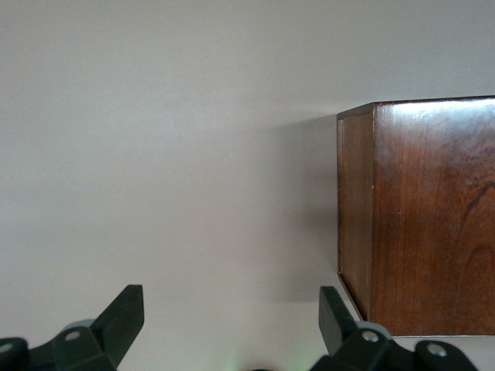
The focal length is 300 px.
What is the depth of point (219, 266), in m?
0.667
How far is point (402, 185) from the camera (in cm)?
40.6
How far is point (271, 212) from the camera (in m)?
0.639
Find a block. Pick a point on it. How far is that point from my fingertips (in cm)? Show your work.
Where the fingertips would meet: at (231, 302), depth ≈ 16.4 cm
Block: at (416, 158), depth ≈ 40.0 cm
Forward = object depth − fingertip depth = 40.0 − 16.4 = 23.6 cm
Right of the fingertips ≈ 23.4 cm
Down from the fingertips ≈ -10.3 cm
Distance = √(forward² + right² + down²) = √(23.6² + 23.4² + (-10.3)²) = 34.8 cm
